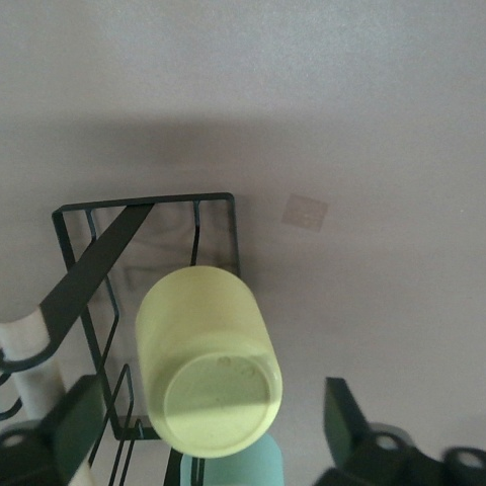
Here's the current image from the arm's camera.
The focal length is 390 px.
Can you estimate how wide the yellow cup near (206,365) actually is?

Best guess: 58 millimetres.

Along its longest axis, how long is the yellow cup near (206,365)?

It's about 96 millimetres long.

Using depth, how far is the yellow cup near (206,365) from the green cup near (233,469)?

Roughly 129 millimetres.

